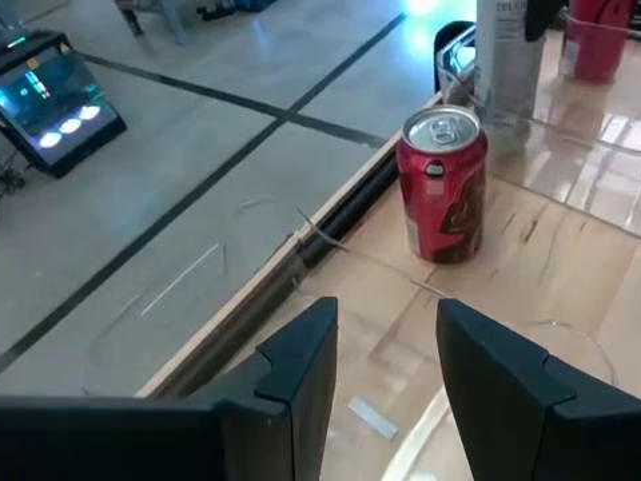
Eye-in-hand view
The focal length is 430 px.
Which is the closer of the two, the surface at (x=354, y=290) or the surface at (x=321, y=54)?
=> the surface at (x=354, y=290)
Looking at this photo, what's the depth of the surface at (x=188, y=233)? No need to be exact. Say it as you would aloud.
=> one hundred eighty-one centimetres
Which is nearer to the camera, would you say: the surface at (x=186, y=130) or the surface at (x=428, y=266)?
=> the surface at (x=428, y=266)
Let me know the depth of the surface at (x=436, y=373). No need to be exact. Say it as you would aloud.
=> thirty-one centimetres
